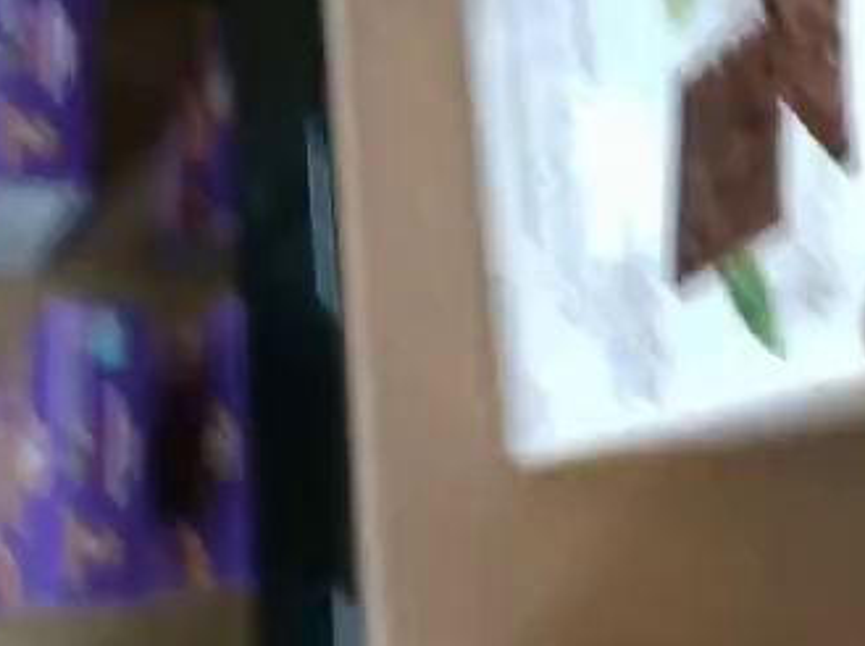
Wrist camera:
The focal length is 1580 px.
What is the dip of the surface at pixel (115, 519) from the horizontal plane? ~9 degrees
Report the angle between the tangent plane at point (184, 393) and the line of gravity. ~4 degrees
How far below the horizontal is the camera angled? ~64 degrees
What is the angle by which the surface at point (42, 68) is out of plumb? ~87 degrees
